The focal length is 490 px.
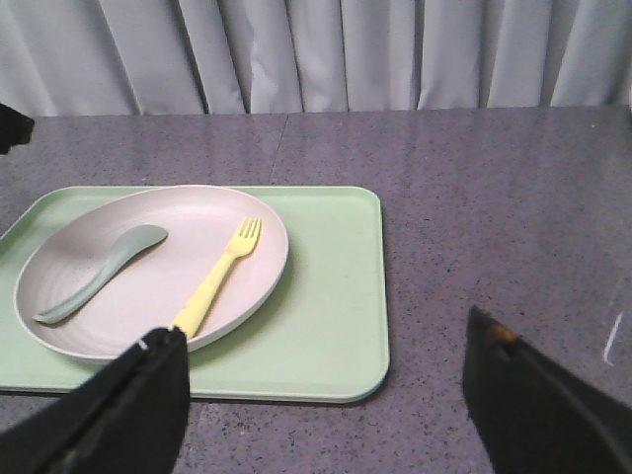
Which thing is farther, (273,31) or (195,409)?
(273,31)

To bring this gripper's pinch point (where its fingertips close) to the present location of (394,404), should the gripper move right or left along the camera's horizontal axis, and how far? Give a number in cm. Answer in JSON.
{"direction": "right", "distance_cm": 5.2}

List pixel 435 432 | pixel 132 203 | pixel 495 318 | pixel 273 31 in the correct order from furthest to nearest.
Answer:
pixel 273 31 → pixel 132 203 → pixel 495 318 → pixel 435 432

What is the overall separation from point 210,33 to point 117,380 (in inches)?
26.66

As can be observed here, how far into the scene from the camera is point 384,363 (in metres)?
0.35

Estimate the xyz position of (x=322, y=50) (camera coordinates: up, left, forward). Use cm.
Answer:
(24.7, -1.4, 69.0)

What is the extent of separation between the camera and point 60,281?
0.43 meters

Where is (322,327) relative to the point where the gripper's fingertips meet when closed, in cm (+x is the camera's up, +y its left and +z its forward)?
(-4.8, -0.5, 26.8)

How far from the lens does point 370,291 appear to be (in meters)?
0.41

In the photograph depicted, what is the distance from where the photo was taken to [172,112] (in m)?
0.76

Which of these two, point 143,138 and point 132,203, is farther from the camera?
point 143,138

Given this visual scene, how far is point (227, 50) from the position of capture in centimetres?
70.9

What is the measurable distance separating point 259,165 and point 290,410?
35.2cm

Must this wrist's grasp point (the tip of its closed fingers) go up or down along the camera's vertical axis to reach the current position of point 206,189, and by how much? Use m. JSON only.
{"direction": "up", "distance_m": 0.070}

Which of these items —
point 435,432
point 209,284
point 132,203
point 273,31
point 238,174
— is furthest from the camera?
point 273,31

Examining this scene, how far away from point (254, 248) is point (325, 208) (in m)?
0.10

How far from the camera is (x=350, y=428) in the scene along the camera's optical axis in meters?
0.32

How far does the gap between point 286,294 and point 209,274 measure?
75 millimetres

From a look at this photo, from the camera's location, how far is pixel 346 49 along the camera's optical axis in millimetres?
687

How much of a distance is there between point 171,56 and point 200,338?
1.659 ft

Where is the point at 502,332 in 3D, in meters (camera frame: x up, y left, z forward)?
(-0.022, -0.040, 0.103)

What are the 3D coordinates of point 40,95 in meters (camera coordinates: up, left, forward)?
(0.204, 0.426, 0.770)

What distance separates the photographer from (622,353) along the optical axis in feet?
1.15

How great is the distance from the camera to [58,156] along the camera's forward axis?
0.67 meters

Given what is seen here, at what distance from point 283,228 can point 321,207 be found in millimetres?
89

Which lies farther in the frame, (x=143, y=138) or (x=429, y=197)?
(x=143, y=138)

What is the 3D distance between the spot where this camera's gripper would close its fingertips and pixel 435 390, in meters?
0.25
